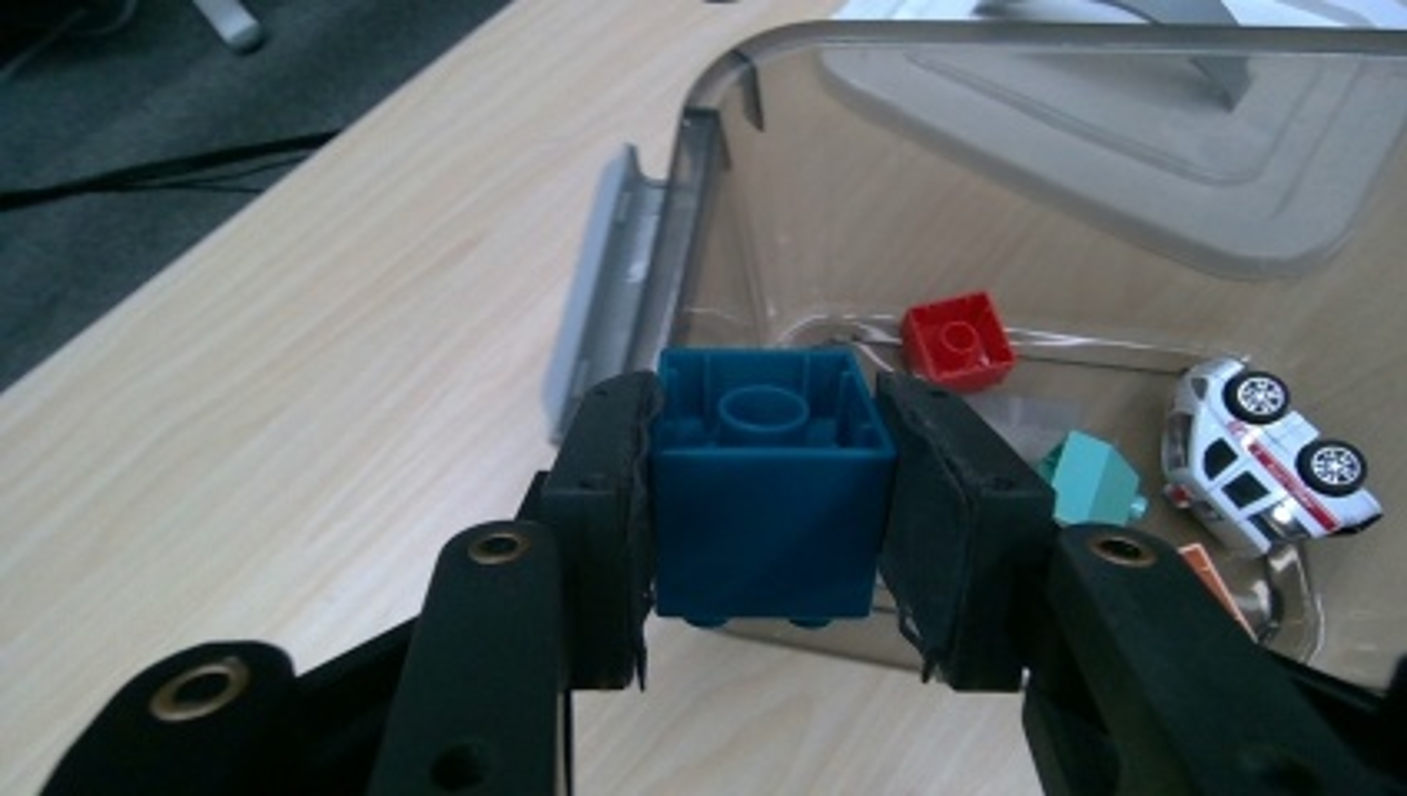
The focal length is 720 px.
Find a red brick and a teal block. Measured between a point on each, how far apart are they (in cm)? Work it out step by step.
Red brick: at (960, 339), depth ≈ 27.4 cm
Teal block: at (1093, 479), depth ≈ 23.4 cm
Difference in the image plane ≈ 5.7 cm
Depth difference = 27.4 - 23.4 = 4.0 cm
Distance = √(difference in the image plane² + depth difference²) = √(5.7² + 4.0²) = 7.0 cm
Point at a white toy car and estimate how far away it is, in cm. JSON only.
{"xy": [1269, 452], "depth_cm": 22.3}
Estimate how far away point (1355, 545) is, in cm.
24.9
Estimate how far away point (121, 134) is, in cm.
133.9
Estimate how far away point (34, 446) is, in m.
0.330
